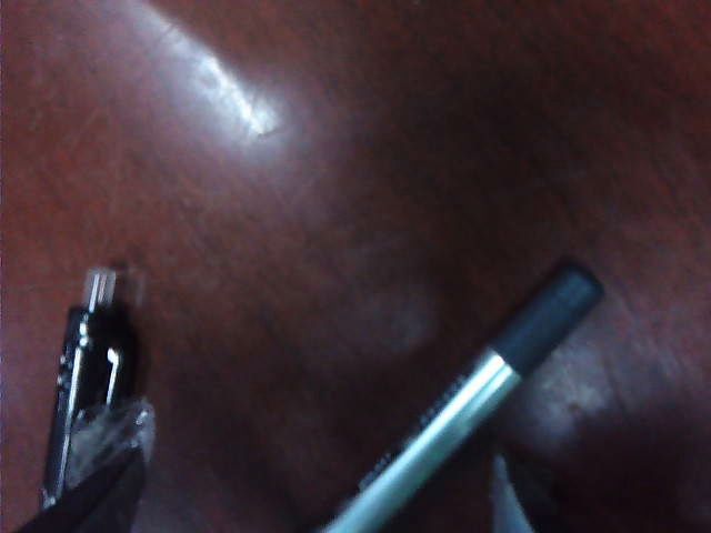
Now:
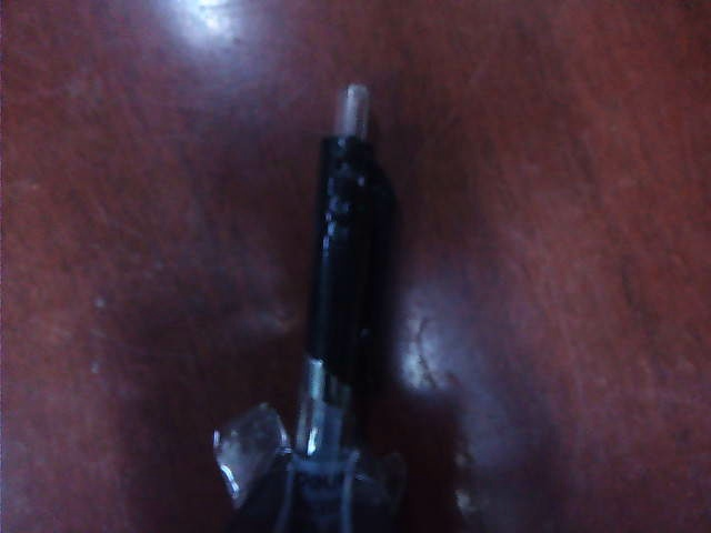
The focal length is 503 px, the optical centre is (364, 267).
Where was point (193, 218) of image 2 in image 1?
out of view
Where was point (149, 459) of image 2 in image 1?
out of view
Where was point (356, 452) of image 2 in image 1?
on the gripper
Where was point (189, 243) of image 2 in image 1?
out of view
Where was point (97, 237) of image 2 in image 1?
out of view
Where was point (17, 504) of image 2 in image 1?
out of view
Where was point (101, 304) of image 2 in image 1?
out of view
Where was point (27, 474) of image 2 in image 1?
out of view
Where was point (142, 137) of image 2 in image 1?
out of view
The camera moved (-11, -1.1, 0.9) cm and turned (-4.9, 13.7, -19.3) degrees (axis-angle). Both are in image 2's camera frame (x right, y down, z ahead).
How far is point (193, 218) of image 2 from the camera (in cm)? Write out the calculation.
In image 1: out of view, so can't triangulate
Estimated depth: about 10.1 cm
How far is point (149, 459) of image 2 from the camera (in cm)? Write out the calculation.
In image 1: out of view, so can't triangulate
Estimated depth: about 10.3 cm
